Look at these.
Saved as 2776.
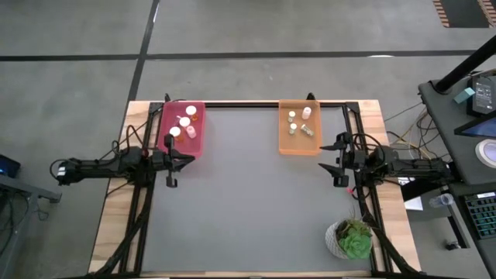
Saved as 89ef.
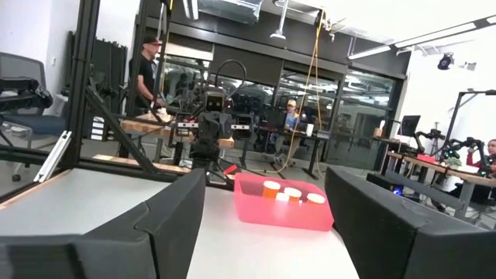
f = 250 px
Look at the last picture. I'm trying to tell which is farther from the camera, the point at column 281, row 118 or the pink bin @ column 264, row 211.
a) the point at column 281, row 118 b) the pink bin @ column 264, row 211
a)

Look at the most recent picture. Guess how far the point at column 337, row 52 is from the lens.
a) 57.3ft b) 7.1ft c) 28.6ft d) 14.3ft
d)

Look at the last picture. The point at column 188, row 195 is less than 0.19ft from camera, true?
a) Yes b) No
b)

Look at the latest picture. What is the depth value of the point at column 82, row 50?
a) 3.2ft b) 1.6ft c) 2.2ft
c)

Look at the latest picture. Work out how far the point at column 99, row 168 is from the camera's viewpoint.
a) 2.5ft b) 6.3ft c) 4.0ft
a)

